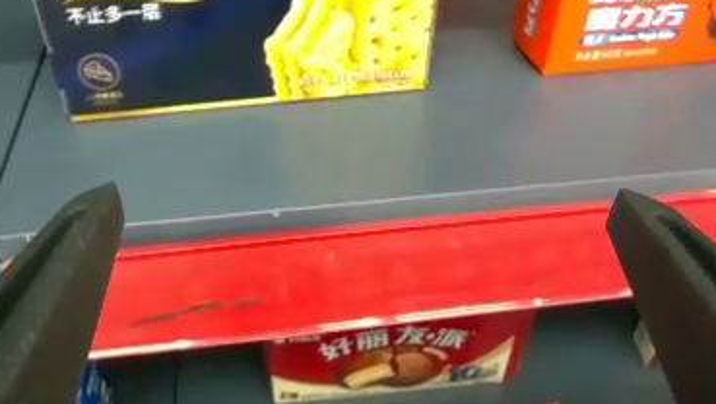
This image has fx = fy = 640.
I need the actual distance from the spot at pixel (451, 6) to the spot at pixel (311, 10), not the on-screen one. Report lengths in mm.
137 mm.

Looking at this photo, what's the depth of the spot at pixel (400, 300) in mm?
261 mm.

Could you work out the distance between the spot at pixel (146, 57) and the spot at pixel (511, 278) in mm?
188 mm.

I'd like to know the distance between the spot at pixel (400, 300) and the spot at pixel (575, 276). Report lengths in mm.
75 mm.

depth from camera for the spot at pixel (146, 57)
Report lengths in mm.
286 mm.

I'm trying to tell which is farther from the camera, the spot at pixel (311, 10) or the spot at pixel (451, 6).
The spot at pixel (451, 6).

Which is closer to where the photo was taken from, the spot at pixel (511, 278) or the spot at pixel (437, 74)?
The spot at pixel (511, 278).

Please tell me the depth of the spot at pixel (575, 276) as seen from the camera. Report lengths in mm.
271 mm.

